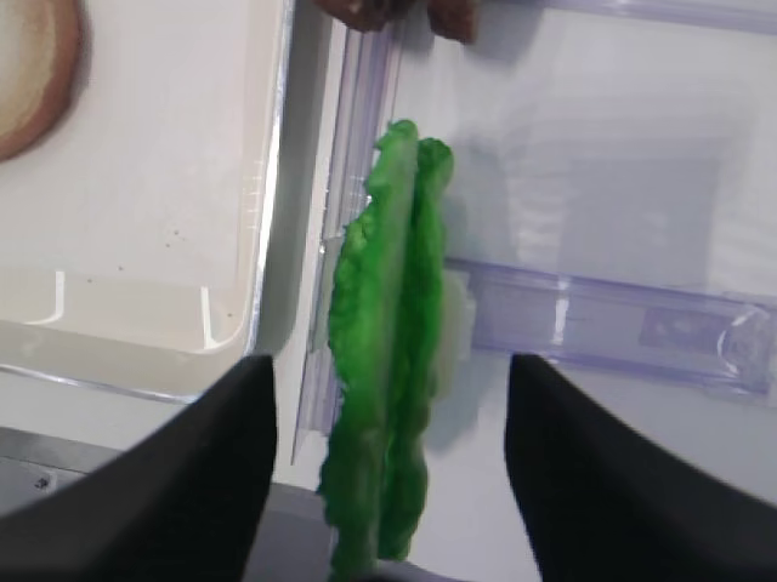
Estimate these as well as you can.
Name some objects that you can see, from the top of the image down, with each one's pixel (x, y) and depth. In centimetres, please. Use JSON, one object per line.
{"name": "brown food piece", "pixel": [39, 39], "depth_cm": 21.1}
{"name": "white plastic tray", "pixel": [629, 141], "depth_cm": 20.8}
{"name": "clear plastic container", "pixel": [602, 203], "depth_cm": 21.2}
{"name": "white plastic tray", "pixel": [134, 238], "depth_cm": 23.2}

